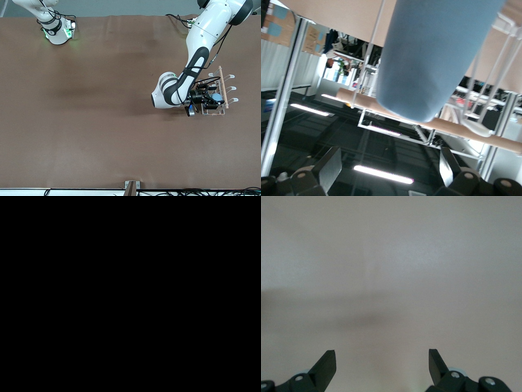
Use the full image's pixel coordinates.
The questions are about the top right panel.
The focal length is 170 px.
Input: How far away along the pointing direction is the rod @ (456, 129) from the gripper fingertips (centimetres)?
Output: Approx. 2.9 cm.
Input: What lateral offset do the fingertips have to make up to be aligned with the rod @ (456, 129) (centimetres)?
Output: Roughly 7.3 cm to the right.
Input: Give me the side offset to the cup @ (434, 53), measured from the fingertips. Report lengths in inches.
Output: Probably 1.4 in to the right.
